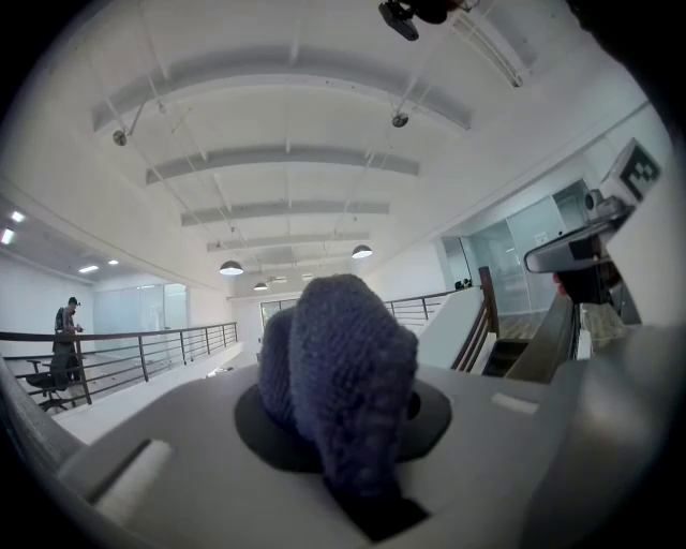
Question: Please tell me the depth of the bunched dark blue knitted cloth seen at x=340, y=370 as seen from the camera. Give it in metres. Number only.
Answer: 0.09

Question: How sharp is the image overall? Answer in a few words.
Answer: Somewhat soft and blurry

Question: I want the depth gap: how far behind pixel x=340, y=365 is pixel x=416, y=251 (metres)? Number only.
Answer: 3.36

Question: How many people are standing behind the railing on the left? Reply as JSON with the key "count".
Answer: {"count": 1}

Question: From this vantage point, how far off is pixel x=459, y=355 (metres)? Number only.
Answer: 1.61

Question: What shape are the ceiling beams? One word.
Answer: Curved

